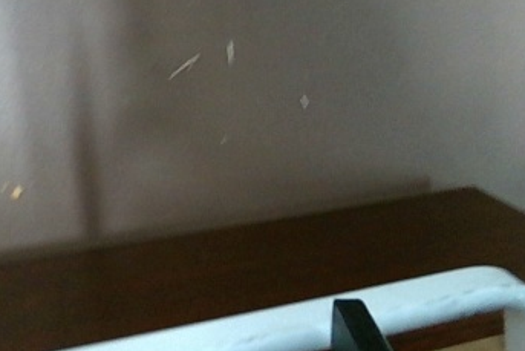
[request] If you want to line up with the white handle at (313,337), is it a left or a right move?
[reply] right
